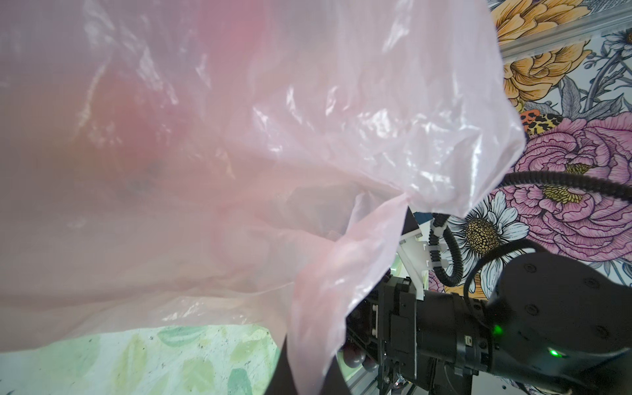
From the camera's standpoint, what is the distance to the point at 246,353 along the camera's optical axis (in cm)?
22.1

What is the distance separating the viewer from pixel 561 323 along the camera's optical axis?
127 millimetres

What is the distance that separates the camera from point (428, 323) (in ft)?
0.650

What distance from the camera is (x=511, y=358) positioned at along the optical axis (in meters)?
0.162

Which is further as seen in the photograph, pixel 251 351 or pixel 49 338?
pixel 251 351

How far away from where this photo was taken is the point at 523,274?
0.143 metres

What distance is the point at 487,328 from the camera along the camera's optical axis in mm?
176

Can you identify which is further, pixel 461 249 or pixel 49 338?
pixel 461 249

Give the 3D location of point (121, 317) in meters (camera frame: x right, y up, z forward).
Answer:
(-0.126, -0.081, 0.151)

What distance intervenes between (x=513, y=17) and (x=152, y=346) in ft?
3.040

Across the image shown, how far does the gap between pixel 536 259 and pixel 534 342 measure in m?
0.047

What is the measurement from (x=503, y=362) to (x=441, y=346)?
0.040 metres

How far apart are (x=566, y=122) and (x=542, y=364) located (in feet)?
2.462

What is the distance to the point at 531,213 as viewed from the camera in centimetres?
61.2

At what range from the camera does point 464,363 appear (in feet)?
0.602

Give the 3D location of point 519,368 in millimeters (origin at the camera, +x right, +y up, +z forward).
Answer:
(154, -121, 161)

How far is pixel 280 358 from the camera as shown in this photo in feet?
0.221

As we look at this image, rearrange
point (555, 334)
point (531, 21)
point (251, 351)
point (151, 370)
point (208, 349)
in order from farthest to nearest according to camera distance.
1. point (531, 21)
2. point (251, 351)
3. point (208, 349)
4. point (151, 370)
5. point (555, 334)

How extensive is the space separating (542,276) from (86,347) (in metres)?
0.290

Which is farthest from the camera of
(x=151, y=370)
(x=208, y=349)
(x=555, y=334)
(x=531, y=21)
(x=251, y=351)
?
(x=531, y=21)

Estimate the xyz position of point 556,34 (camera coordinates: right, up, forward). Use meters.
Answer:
(0.663, 0.388, 0.591)

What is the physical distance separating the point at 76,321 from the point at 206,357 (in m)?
0.100

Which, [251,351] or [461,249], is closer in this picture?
[251,351]
